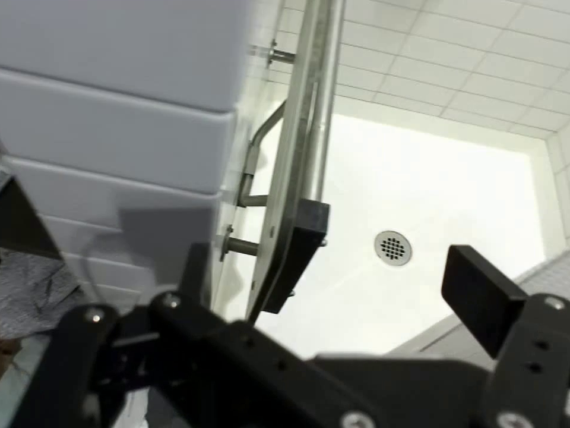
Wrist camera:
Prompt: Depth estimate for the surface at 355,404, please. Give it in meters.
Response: 0.074 meters

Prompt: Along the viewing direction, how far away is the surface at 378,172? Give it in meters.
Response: 1.104 meters

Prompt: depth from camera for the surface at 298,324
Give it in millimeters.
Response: 920 millimeters

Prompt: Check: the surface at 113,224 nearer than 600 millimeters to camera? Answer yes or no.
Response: yes

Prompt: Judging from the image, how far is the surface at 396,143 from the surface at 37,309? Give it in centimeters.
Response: 90.1 centimeters

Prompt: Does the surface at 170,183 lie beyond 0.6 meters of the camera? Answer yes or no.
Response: no

